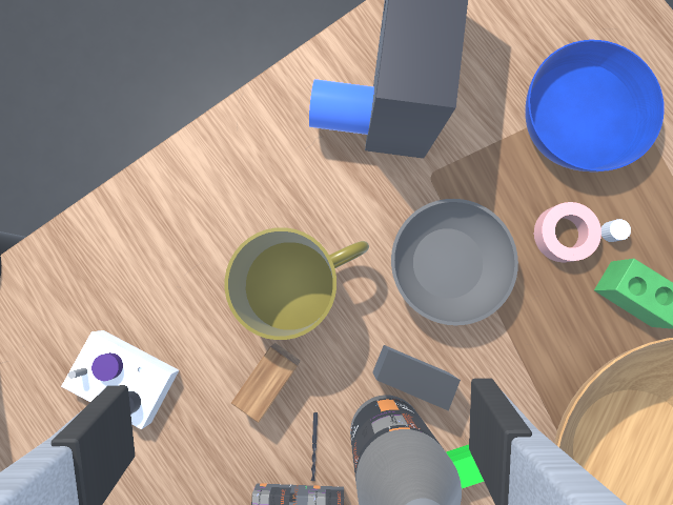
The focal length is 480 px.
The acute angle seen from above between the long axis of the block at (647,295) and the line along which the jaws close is 34°.
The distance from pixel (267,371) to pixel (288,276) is 9.4 cm.
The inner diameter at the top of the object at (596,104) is 12.6 cm.
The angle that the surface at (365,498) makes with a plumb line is 28°.
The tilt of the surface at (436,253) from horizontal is 0°.
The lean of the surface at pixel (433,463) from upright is 28°.
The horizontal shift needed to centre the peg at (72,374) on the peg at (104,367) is 2.4 cm.
